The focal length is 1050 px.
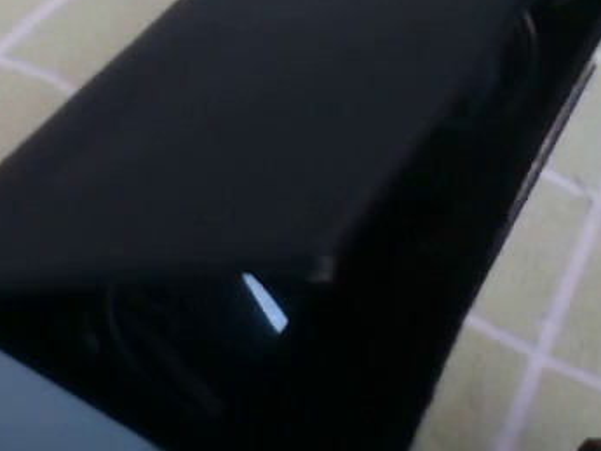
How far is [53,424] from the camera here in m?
0.13

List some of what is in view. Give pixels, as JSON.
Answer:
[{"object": "glasses", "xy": [258, 303]}, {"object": "lid", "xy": [281, 94]}]

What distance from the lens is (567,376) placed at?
195mm

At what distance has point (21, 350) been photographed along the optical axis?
0.13 metres

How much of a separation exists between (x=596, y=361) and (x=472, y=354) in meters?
0.03

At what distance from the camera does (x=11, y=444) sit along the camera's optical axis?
0.13 metres

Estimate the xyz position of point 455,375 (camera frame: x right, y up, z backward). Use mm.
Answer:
(28, -27, -188)

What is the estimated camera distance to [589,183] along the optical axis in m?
0.23

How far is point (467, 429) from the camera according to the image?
0.18 m

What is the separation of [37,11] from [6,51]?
0.55 inches

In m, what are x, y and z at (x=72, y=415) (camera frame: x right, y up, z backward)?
(-0.028, -0.023, -0.125)

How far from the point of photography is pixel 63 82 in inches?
8.01

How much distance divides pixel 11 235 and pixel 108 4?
0.11 metres

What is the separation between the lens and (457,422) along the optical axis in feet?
0.59
